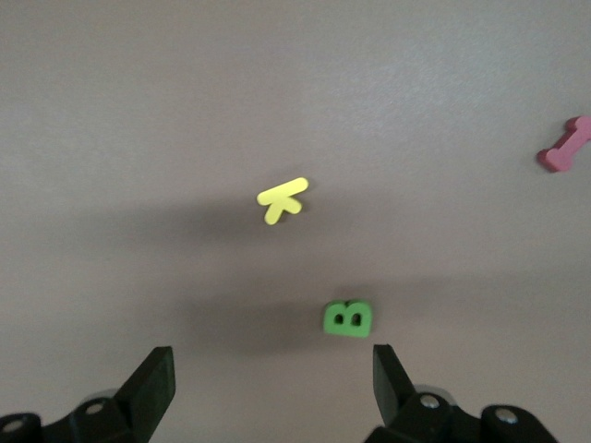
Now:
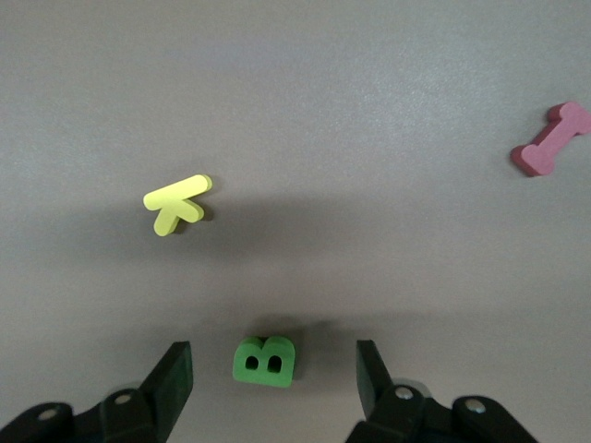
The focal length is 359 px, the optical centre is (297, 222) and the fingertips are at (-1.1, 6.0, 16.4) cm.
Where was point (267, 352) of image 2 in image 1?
[351, 311]
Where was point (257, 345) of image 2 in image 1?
[343, 305]
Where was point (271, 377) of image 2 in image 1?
[354, 330]
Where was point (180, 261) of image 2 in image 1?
[282, 243]
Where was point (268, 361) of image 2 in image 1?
[351, 317]
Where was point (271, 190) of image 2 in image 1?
[353, 188]
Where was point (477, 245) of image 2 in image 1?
[512, 225]
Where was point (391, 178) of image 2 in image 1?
[444, 176]
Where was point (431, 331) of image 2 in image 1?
[475, 292]
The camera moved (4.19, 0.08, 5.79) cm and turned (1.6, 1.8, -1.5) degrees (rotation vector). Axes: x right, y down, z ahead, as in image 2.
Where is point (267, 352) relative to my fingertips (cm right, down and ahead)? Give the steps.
In image 1: (351, 311)
Lens distortion: small
Corrected for the turn = (351, 311) rotated by (-1.6, -1.8, 1.5) degrees = (337, 323)
Parallax in x = 337 - 267 = 70 px
Pixels from centre = 337 - 297 = 40 px
Depth = (focal length * move right - pixels from centre * move ahead) / parallax = (359 * 4.19 - 40 * 5.79) / 70 = (1504.21 - 231.6) / 70 = 1272.61 / 70 = 18.2 cm
Right of the camera = (x - centre x) * depth / focal length = (267 - 297) * 18.2 / 359 = -1.5 cm
Down from the camera = (y - centre y) * depth / focal length = (352 - 222) * 18.2 / 359 = 6.6 cm
From the fingertips = (right, down, depth) - fingertips = (-1.5, 6.6, 18.2) - (-1.1, 6.0, 16.4) = (-0.4, 0.6, 1.8) cm
Between the fingers? no
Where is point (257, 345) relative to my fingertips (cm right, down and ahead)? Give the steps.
In image 1: (343, 305)
Lens distortion: small
Corrected for the turn = (343, 305) rotated by (-1.6, -1.8, 1.5) degrees = (330, 316)
Parallax in x = 330 - 257 = 73 px
Pixels from centre = 330 - 297 = 33 px
Depth = (focal length * move right - pixels from centre * move ahead) / parallax = (359 * 4.19 - 33 * 5.79) / 73 = (1504.21 - 191.07) / 73 = 1313.14 / 73 = 18.0 cm
Right of the camera = (x - centre x) * depth / focal length = (257 - 297) * 18.0 / 359 = -2.0 cm
Down from the camera = (y - centre y) * depth / focal length = (345 - 222) * 18.0 / 359 = 6.2 cm
From the fingertips = (right, down, depth) - fingertips = (-2.0, 6.2, 18.0) - (-1.1, 6.0, 16.4) = (-0.9, 0.2, 1.6) cm
Between the fingers? maybe
